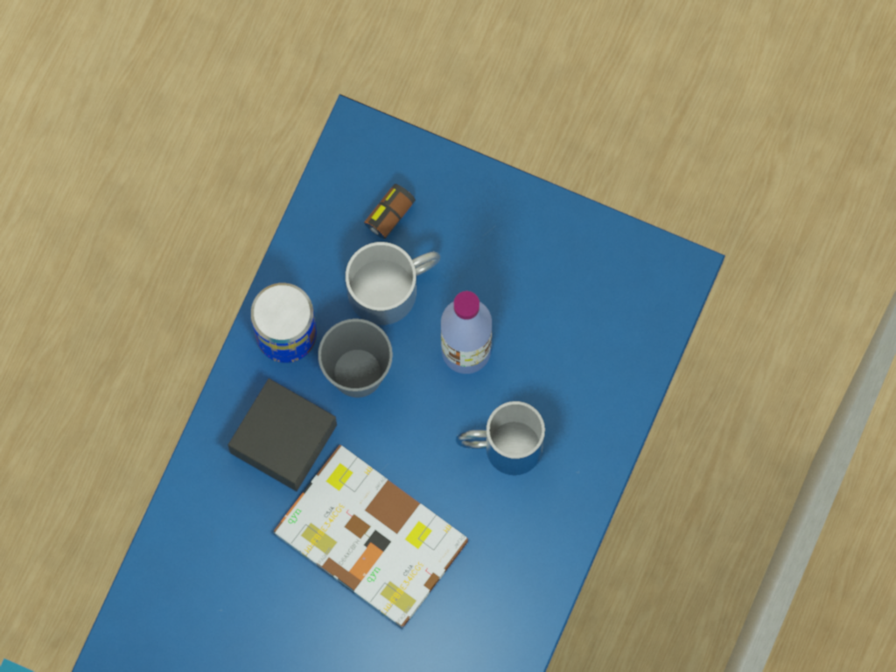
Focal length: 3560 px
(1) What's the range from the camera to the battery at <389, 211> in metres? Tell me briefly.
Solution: Maybe 4.32m.
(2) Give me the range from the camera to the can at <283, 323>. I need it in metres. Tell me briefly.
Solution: 4.21m from the camera.
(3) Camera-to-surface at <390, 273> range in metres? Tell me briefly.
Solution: Roughly 4.33m.
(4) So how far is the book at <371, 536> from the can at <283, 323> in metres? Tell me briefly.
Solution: 0.28m or so.
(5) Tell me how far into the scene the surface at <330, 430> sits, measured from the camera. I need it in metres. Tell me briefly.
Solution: Maybe 4.26m.
